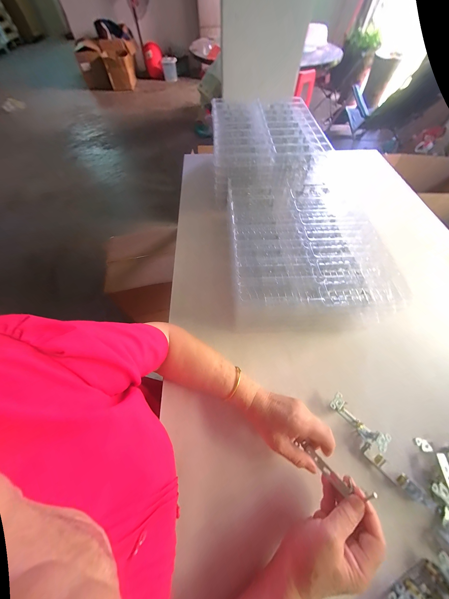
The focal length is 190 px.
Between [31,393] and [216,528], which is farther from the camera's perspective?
[216,528]

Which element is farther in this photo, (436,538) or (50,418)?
(436,538)

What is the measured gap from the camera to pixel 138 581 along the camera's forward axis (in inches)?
7.26

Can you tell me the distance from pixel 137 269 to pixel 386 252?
917 mm

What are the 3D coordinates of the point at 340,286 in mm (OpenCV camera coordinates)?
(247, -27, 408)

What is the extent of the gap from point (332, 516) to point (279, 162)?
76.2 cm

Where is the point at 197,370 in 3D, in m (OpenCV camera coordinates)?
(-0.051, 0.133, 0.359)

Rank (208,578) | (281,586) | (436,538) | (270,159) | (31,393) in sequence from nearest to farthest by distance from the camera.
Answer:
1. (31,393)
2. (281,586)
3. (208,578)
4. (436,538)
5. (270,159)

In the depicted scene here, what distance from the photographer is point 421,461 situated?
13.69 inches

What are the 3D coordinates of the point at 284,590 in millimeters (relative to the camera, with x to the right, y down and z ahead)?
(71, 346, 229)

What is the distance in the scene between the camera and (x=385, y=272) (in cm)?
40.9

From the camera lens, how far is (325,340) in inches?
18.06

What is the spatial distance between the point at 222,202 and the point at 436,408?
76.2 centimetres

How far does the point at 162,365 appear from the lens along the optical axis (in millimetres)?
374

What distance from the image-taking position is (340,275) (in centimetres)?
42.2

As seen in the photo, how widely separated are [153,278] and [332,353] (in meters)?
0.78

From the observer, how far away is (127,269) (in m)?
0.90

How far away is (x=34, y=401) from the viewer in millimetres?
156

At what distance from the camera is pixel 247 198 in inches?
21.77

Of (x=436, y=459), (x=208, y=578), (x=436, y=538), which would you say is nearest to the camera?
(x=208, y=578)

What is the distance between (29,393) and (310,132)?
90.4 centimetres

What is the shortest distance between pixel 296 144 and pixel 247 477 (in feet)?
2.79

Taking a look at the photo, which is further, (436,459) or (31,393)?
(436,459)
